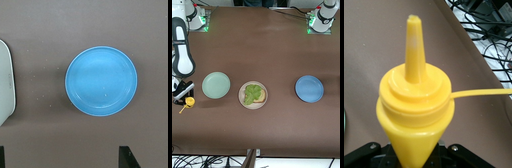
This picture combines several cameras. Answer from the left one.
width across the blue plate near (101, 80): 20.0 cm
